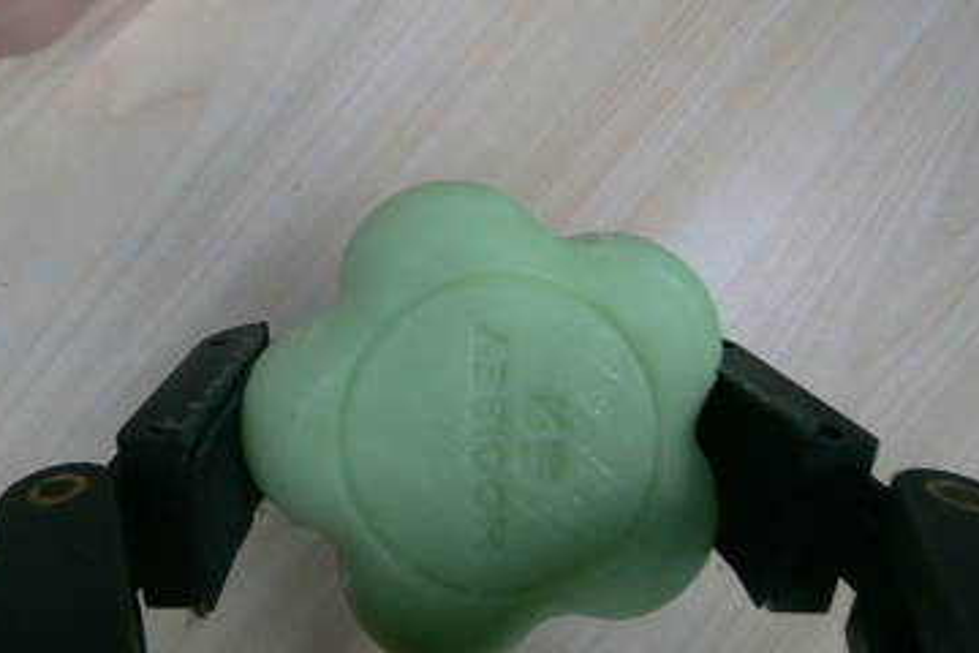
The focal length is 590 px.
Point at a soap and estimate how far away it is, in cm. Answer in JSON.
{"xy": [471, 409], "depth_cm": 7.0}
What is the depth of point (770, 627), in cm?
14.2
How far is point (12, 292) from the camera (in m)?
0.136
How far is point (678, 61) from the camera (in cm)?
15.1
